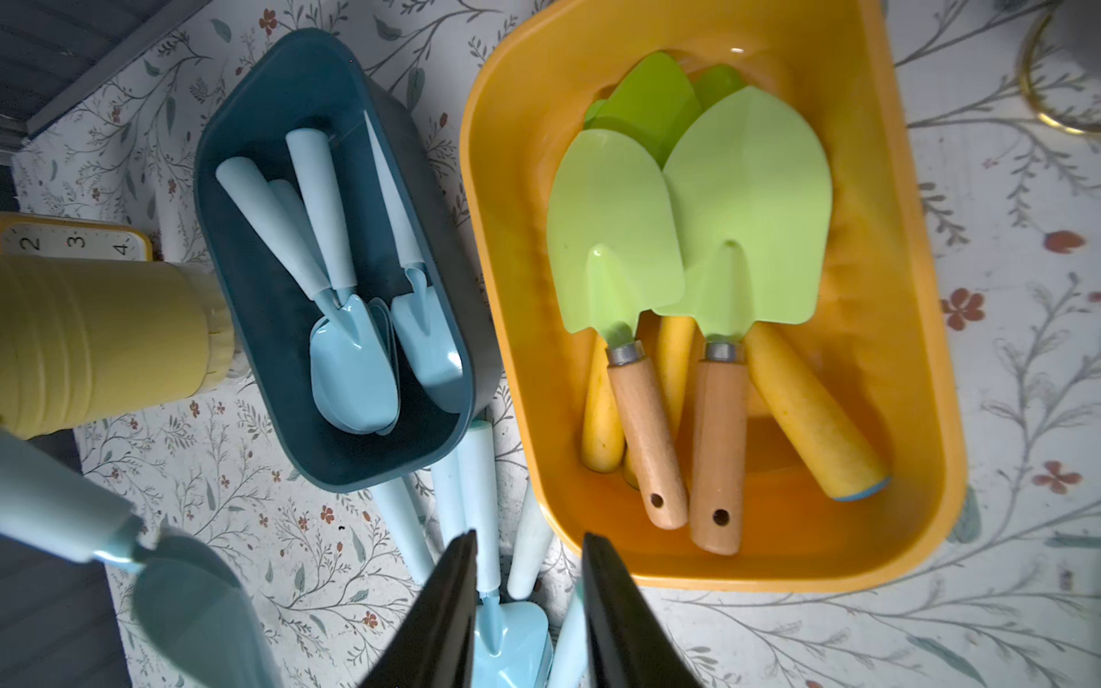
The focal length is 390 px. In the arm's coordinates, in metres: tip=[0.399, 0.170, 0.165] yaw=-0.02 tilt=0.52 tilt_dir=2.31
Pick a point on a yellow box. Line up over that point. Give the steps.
Yellow box: pixel (507, 249)
Where the gripper would land: (620, 417)
Offset right in the image ~ -0.056 m
Offset up in the image ~ 0.083 m
Image right, in the arm's axes = (cos(yaw), sin(yaw)) = (cos(-0.02), sin(-0.02)) = (1.000, -0.020)
Image up, in the arm's axes = (-sin(yaw), cos(yaw)) = (0.020, 1.000)
Move = offset right * image right + offset up * image up = -0.056 * (1.000, -0.020) + 0.083 * (0.020, 1.000) = (-0.054, 0.084) m
Target = tip + move = (0.399, 0.170) + (-0.054, 0.084) = (0.345, 0.254) m
Distance to move = sqrt((-0.054)**2 + 0.084**2) = 0.100 m
Lined up before moving (within 0.02 m)? 0.100 >= 0.02, so no
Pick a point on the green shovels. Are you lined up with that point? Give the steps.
Green shovels: pixel (745, 208)
Where the gripper would land: (620, 417)
Offset right in the image ~ 0.054 m
Offset up in the image ~ 0.097 m
Image right, in the arm's axes = (cos(yaw), sin(yaw)) = (cos(-0.02), sin(-0.02)) = (1.000, -0.020)
Image up, in the arm's axes = (-sin(yaw), cos(yaw)) = (0.020, 1.000)
Move = offset right * image right + offset up * image up = 0.054 * (1.000, -0.020) + 0.097 * (0.020, 1.000) = (0.056, 0.096) m
Target = tip + move = (0.399, 0.170) + (0.056, 0.096) = (0.455, 0.266) m
Distance to move = sqrt(0.056**2 + 0.096**2) = 0.111 m
Lined up (within 0.02 m)? 0.111 >= 0.02, so no
